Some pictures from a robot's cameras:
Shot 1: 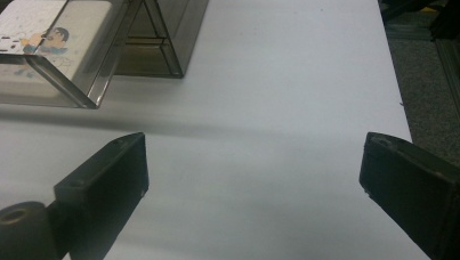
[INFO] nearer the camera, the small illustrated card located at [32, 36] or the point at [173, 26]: The small illustrated card located at [32, 36].
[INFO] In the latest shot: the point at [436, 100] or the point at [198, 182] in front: The point at [198, 182].
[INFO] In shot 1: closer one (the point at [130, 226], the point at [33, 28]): The point at [33, 28].
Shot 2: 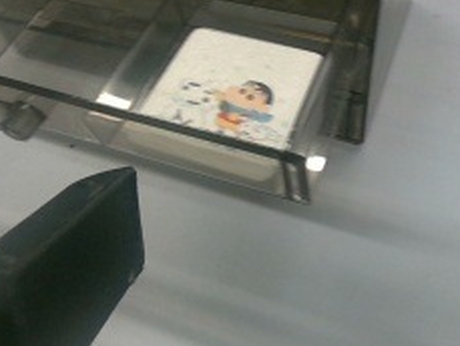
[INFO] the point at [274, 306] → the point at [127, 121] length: 10.3 cm.
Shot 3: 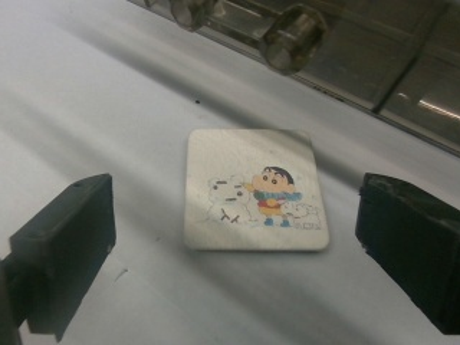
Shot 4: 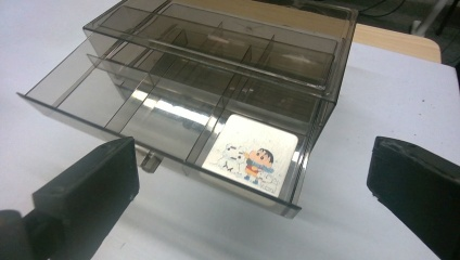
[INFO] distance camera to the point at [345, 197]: 22.8 cm.
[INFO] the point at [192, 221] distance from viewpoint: 21.7 cm.
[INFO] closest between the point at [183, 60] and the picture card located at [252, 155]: The picture card located at [252, 155].
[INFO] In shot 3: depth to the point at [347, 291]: 12.1 cm.
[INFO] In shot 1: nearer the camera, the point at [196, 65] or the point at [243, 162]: The point at [243, 162].
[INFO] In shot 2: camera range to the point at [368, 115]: 23.6 cm.
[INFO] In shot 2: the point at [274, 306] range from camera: 19.1 cm.
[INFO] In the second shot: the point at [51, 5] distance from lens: 21.8 cm.
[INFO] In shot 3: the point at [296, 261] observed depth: 12.5 cm.
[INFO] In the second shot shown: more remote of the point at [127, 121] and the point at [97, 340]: The point at [97, 340].
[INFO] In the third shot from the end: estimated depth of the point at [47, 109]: 15.9 cm.
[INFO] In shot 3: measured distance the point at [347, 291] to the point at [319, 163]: 5.7 cm.
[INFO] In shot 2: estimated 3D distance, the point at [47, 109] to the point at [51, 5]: 8.5 cm.
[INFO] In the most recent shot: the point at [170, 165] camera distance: 16.7 cm.
